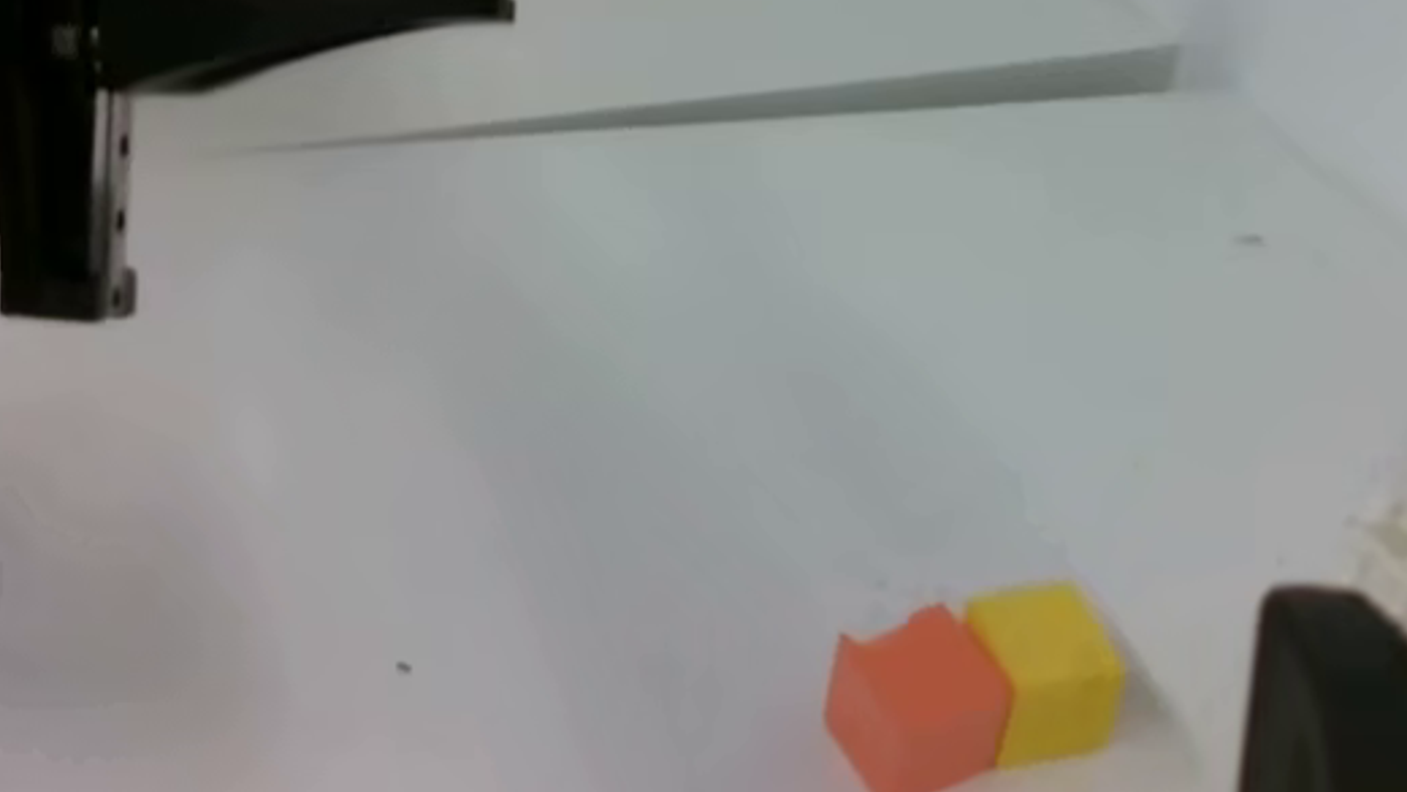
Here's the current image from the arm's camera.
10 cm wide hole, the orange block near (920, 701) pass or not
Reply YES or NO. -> YES
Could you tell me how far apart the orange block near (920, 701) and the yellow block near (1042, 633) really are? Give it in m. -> 0.048 m
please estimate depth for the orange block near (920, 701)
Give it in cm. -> 45.5 cm
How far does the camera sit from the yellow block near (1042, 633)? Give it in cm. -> 48.1 cm
